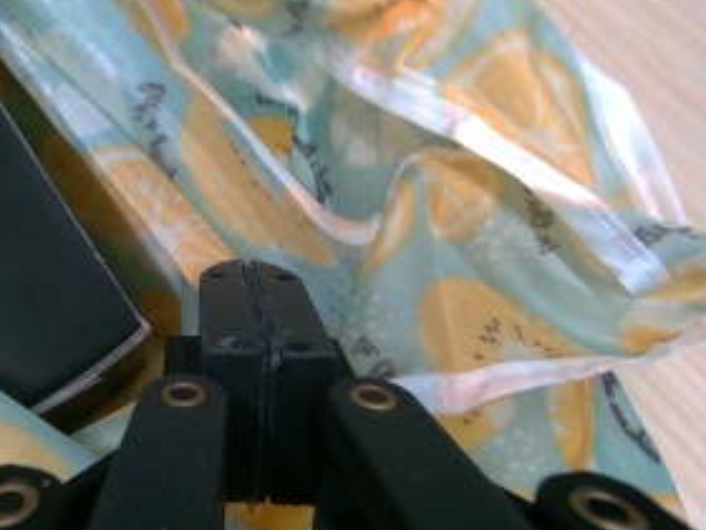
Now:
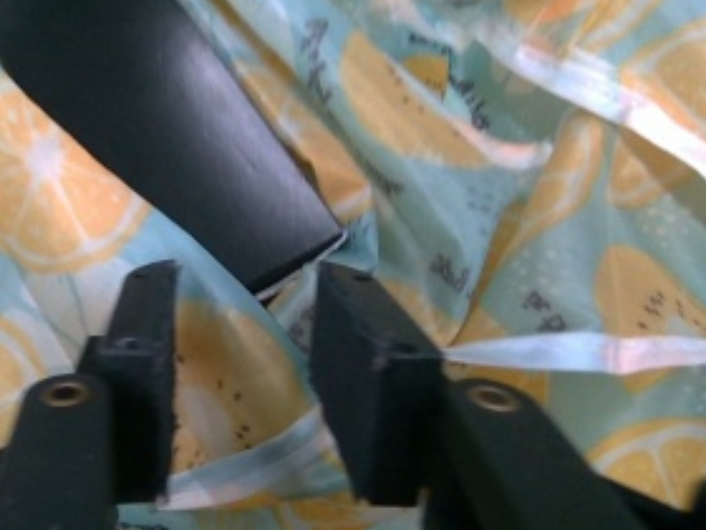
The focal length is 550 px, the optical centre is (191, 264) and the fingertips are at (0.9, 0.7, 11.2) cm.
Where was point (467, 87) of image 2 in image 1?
[311, 149]
